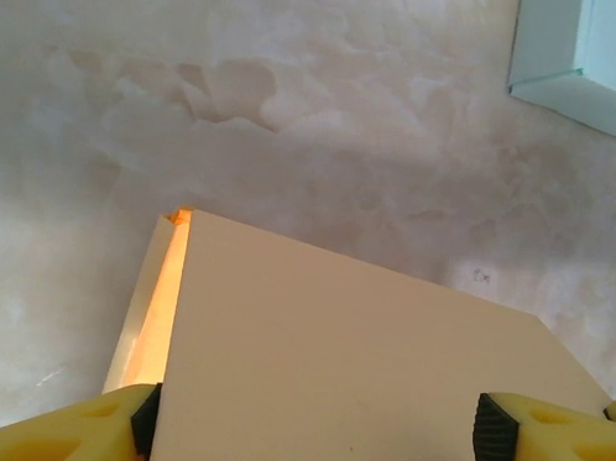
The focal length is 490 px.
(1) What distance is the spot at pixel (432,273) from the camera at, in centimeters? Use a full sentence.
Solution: The range from the camera to the spot at pixel (432,273) is 25 cm.
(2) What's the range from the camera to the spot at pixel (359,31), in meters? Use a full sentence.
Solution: The camera is separated from the spot at pixel (359,31) by 0.22 m.
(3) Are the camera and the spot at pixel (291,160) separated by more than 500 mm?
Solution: No
